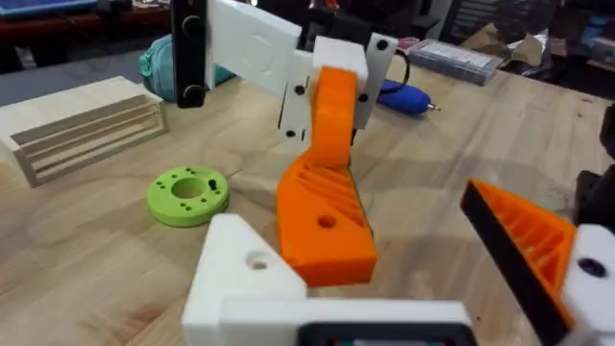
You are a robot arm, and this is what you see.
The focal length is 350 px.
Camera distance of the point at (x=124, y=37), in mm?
around 1403 millimeters
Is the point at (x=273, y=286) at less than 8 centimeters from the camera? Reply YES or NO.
NO
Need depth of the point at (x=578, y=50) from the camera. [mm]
around 1481 millimeters
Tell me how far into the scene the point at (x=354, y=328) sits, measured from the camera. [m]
around 0.098 meters
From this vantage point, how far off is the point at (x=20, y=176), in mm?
around 418 millimeters
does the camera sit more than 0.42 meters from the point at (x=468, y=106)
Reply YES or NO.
YES
